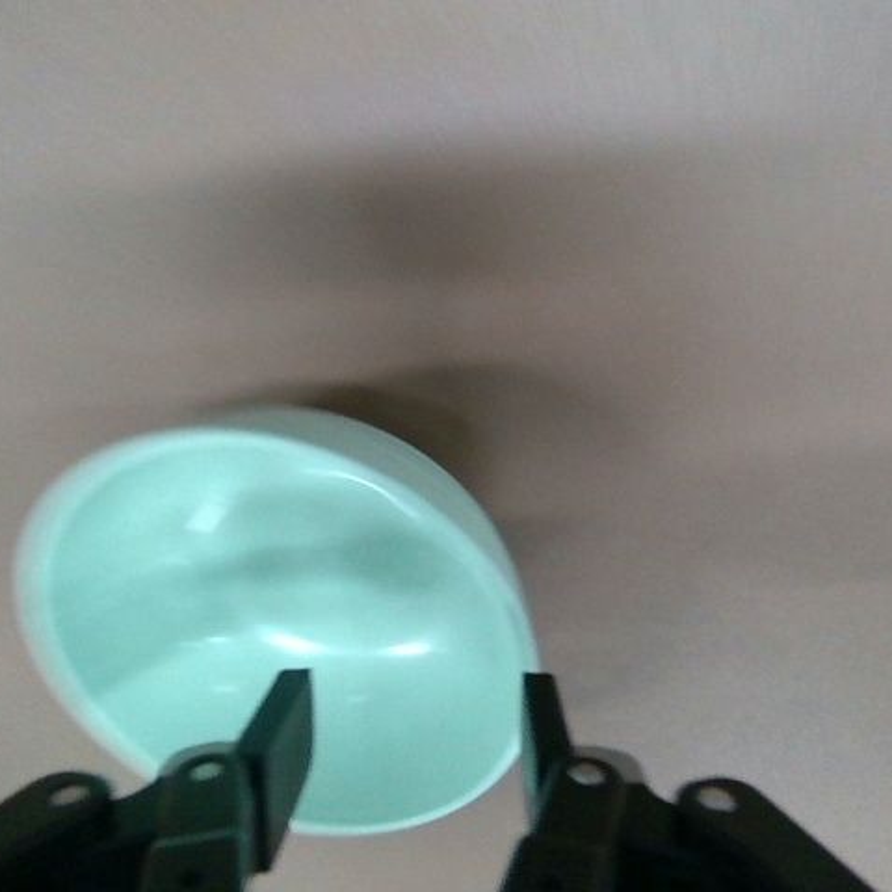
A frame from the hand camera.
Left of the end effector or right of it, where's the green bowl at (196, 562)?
Left
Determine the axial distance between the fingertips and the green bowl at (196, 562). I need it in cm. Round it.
6 cm
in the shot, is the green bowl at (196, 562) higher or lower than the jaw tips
Higher
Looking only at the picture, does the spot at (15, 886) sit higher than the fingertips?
No
